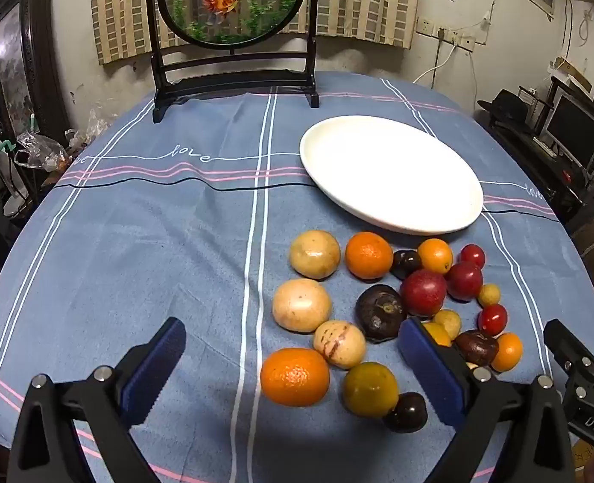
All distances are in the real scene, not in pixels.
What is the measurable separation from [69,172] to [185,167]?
25.0 centimetres

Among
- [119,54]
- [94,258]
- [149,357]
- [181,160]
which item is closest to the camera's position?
[149,357]

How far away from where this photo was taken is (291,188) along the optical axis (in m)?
0.31

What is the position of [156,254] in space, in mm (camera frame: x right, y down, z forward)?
(-143, 13, 241)

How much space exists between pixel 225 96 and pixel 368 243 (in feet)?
1.62

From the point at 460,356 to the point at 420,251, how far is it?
171mm

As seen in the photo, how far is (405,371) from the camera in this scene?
17.7 cm

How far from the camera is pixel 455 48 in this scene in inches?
33.23

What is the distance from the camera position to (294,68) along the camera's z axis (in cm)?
101.7

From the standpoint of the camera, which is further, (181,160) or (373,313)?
(181,160)

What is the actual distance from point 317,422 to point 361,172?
29.3 cm

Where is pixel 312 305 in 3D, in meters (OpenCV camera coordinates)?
(0.011, 0.047, 0.188)

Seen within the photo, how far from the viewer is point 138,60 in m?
0.88

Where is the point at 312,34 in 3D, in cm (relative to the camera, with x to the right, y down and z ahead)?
(3.6, -43.6, 42.6)

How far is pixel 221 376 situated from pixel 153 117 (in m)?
0.53

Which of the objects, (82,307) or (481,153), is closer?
(82,307)

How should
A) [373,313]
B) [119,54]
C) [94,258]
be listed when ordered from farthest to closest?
[119,54] → [94,258] → [373,313]

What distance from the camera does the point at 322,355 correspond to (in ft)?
0.55

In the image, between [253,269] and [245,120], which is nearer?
[253,269]

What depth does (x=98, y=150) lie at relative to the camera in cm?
36.4

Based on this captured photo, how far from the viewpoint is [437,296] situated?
0.620 feet

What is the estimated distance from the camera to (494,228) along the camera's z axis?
0.28 meters

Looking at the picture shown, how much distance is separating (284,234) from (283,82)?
42.1 centimetres
